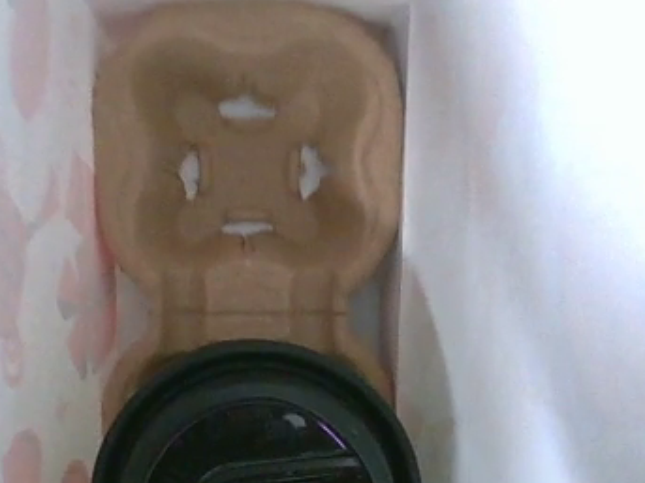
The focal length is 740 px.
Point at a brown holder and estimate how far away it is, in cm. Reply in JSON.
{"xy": [279, 284], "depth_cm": 26.6}
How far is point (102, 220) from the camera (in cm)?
26.0
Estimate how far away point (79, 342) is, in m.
0.242
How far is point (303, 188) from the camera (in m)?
0.300
